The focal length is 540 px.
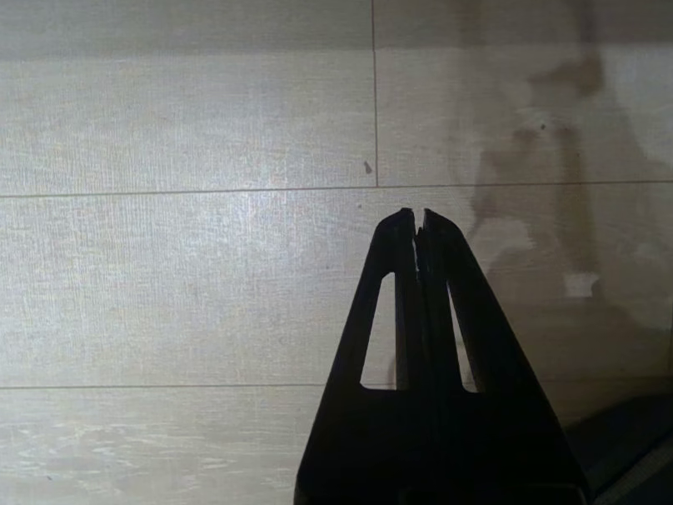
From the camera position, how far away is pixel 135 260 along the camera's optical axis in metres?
0.539

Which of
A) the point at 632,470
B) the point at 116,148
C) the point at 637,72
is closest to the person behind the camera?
the point at 632,470

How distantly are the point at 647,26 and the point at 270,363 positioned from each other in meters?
0.471

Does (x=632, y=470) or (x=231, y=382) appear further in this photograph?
(x=231, y=382)

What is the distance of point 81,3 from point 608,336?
58.4 cm

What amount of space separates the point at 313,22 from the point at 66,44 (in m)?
0.228

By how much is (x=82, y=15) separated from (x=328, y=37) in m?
0.224

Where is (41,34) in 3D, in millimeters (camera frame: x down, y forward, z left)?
(-199, 507, 268)

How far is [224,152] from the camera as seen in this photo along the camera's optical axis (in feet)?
1.683

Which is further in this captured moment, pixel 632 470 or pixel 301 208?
pixel 301 208

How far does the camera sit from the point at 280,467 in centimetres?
56.8

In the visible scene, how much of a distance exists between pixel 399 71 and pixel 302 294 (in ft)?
0.748

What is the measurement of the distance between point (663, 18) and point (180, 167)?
45.8cm

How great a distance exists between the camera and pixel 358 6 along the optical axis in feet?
1.571

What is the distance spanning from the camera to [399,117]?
49.4 centimetres

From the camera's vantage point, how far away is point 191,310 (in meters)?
0.544

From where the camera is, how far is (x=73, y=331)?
0.558 m

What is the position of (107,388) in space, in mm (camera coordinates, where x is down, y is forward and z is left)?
(139, 567, 233)

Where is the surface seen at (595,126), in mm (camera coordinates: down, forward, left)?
(-116, 480, -238)

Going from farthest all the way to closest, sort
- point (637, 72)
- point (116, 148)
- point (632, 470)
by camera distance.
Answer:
point (116, 148)
point (637, 72)
point (632, 470)

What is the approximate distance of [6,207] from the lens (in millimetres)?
541

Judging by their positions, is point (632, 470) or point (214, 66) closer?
point (632, 470)

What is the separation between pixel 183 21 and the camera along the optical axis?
0.494m
